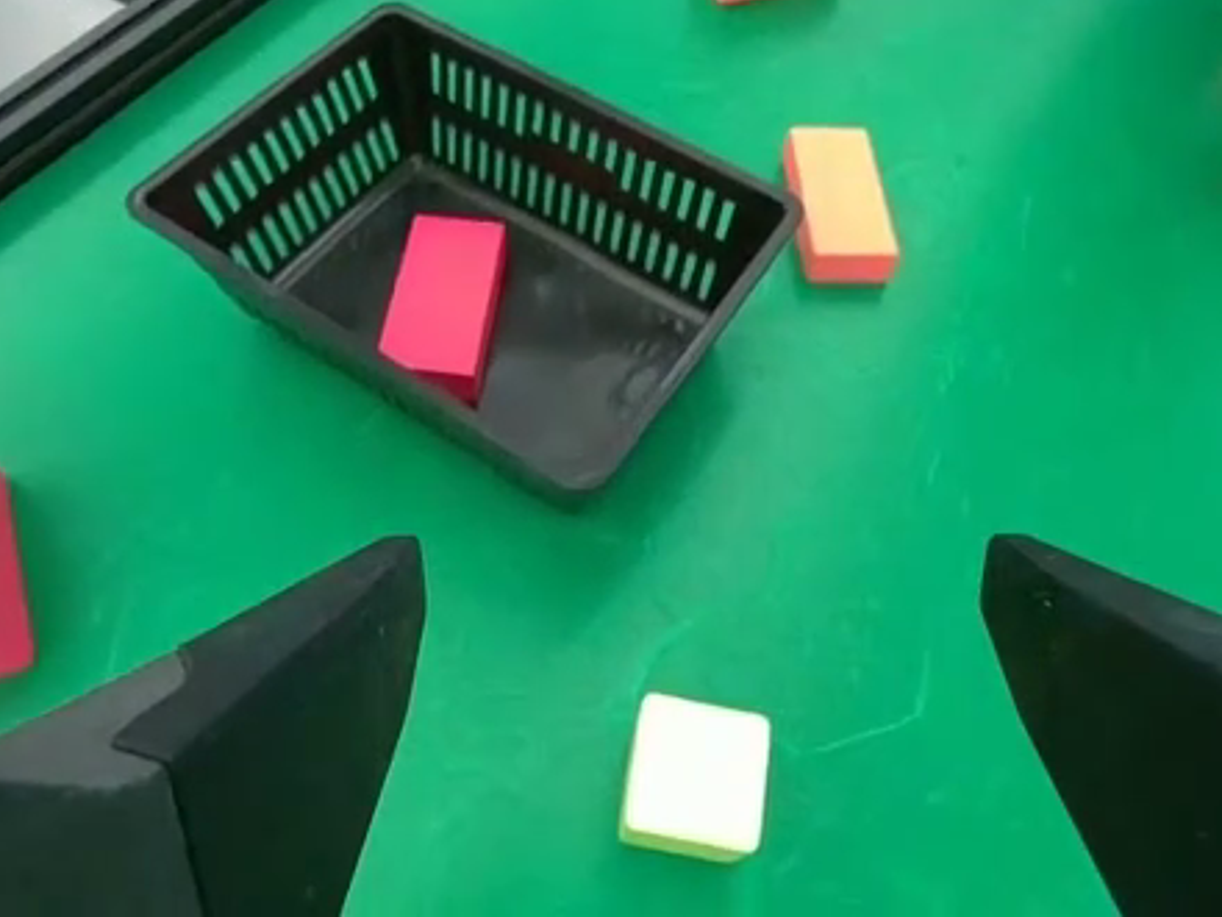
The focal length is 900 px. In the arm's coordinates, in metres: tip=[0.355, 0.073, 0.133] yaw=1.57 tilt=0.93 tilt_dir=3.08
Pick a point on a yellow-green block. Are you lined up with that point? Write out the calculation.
Yellow-green block: pixel (698, 776)
Going straight down, the gripper lands at: (629, 780)
Offset right in the picture ~ 0.016 m
Offset up in the picture ~ 0.000 m
Picture right, in the arm's axes = (cos(yaw), sin(yaw)) = (cos(1.57), sin(1.57)) = (0.001, 1.000)
Picture up, in the arm's axes = (-sin(yaw), cos(yaw)) = (-1.000, 0.001)
Move = offset right * picture right + offset up * picture up = 0.016 * (0.001, 1.000) + 0.000 * (-1.000, 0.001) = (0.000, 0.016) m
Goal = tip + move = (0.355, 0.073) + (0.000, 0.016) = (0.355, 0.089) m
Length of the move = sqrt(0.000**2 + 0.016**2) = 0.016 m
Lined up (within 0.02 m)? 0.016 < 0.02, so yes
